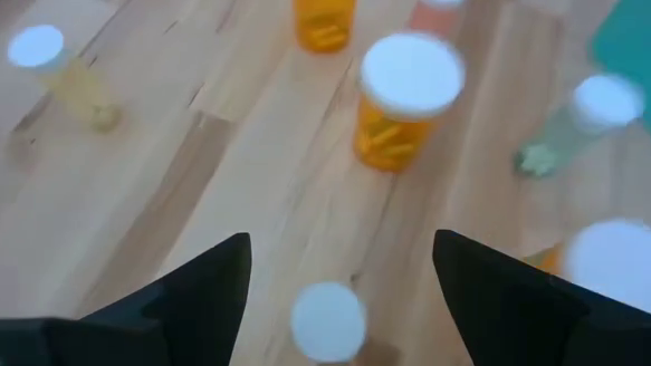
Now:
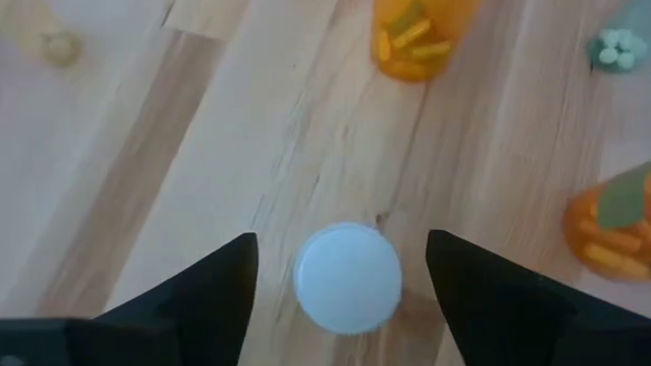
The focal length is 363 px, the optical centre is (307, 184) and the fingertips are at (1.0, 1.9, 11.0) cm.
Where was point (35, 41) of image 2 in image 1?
[87, 111]
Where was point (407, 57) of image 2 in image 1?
[381, 152]
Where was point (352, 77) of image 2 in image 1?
[337, 163]
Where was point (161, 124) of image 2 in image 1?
[181, 187]
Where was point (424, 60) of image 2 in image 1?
[394, 156]
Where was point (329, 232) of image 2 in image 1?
[314, 288]
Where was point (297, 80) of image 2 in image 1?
[294, 162]
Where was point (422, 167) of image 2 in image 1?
[388, 240]
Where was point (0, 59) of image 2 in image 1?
[48, 122]
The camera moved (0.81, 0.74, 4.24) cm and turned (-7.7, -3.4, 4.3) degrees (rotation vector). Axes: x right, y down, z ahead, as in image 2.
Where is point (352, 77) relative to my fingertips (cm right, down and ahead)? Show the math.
Same point in image 1: (337, 163)
Lens distortion: small
Without the rotation = (337, 163) rotated by (7.7, 3.4, -4.3) degrees = (356, 110)
Shift in y = 110 - 77 = 33 px
Pixels from centre = 110 - 184 = -74 px
Depth = (focal length * move down - pixels from centre * move ahead) / shift = (363 * 0.74 - (-74) * 4.24) / 33 = (268.62 - (-313.76)) / 33 = 582.38 / 33 = 17.6 cm
Right of the camera = (x - centre x) * depth / focal length = (352 - 307) * 17.6 / 363 = 2.2 cm
Down from the camera = (y - centre y) * depth / focal length = (77 - 184) * 17.6 / 363 = -5.2 cm
Offset = (right, down, depth) - fingertips = (2.2, -5.2, 17.6) - (1.0, 1.9, 11.0) = (1.2, -7.1, 6.6) cm
Is that point where the fingertips would close? no
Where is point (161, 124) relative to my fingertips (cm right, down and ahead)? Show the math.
Same point in image 1: (181, 187)
Lens distortion: small
Without the rotation = (181, 187) rotated by (7.7, 3.4, -4.3) degrees = (203, 147)
Shift in x = 203 - 161 = 42 px
Pixels from centre = 203 - 307 = -104 px
Depth = (focal length * move right - pixels from centre * move ahead) / shift = (363 * 0.81 - (-104) * 4.24) / 42 = (294.03 - (-440.96)) / 42 = 734.99 / 42 = 17.5 cm
Right of the camera = (x - centre x) * depth / focal length = (161 - 307) * 17.5 / 363 = -7.0 cm
Down from the camera = (y - centre y) * depth / focal length = (124 - 184) * 17.5 / 363 = -2.9 cm
Offset = (right, down, depth) - fingertips = (-7.0, -2.9, 17.5) - (1.0, 1.9, 11.0) = (-8.0, -4.8, 6.5) cm
Is that point where the fingertips would close? no
